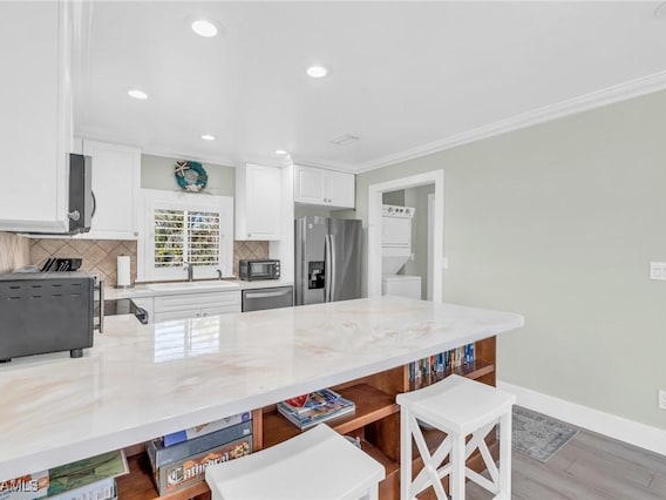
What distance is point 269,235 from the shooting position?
4.29 metres

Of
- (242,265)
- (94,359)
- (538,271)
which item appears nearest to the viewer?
(94,359)

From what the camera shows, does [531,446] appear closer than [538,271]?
Yes

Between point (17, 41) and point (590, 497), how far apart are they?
296cm

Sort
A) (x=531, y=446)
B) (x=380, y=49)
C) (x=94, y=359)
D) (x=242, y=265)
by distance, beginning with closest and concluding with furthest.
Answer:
(x=94, y=359) < (x=380, y=49) < (x=531, y=446) < (x=242, y=265)

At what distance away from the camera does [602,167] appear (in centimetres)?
249

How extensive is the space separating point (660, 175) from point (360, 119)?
2.09 metres

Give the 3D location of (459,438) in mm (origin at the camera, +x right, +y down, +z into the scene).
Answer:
(470, 701, 1305)

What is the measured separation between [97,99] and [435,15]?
2.35m

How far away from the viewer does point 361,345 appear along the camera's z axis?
4.45 feet

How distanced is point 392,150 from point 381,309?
2304 millimetres

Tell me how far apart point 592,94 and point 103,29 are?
9.97 feet

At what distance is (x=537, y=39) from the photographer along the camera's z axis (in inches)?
72.6

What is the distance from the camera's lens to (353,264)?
4398 millimetres

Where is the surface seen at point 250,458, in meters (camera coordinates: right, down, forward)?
(-0.24, 0.60, 1.02)

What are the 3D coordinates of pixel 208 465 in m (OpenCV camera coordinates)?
(-0.36, 0.63, 1.02)

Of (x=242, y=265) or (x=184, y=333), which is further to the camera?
(x=242, y=265)

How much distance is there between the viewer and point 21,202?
93 cm

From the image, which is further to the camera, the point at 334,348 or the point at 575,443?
the point at 575,443

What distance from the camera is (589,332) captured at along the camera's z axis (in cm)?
253

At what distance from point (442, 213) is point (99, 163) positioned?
3.34 meters

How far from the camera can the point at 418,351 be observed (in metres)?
1.30

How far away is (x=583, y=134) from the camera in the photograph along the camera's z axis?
2580 millimetres
